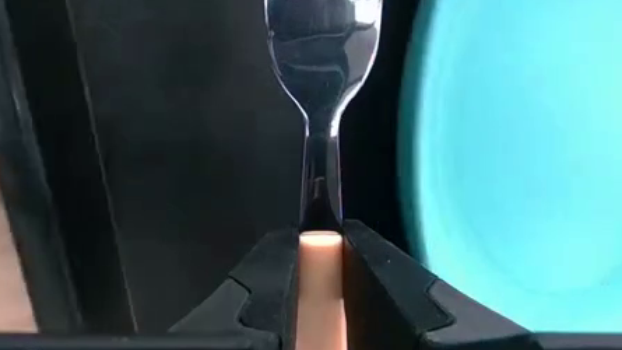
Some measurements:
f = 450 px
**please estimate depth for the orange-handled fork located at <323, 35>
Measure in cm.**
Roughly 9.4 centimeters.

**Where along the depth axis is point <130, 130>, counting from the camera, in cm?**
Depth: 12.6 centimeters.

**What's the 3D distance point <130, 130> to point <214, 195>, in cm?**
3.2 centimeters or so.

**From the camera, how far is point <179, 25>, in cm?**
Maybe 12.6 centimeters.

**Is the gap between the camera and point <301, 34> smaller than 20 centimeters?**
Yes

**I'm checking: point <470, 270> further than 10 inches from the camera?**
No

